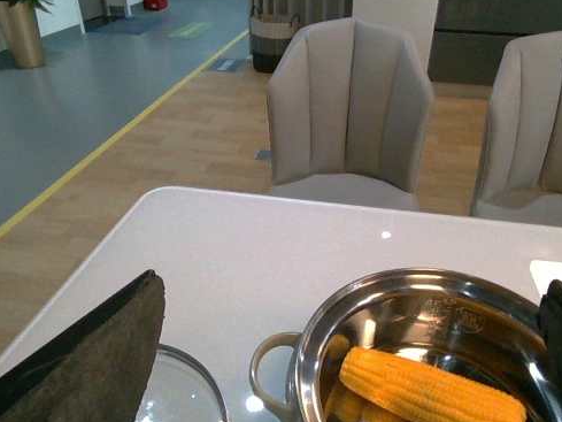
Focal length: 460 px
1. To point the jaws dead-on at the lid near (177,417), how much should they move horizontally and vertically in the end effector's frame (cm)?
left 14.0 cm; down 35.3 cm
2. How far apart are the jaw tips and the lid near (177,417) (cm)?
around 43.2 cm
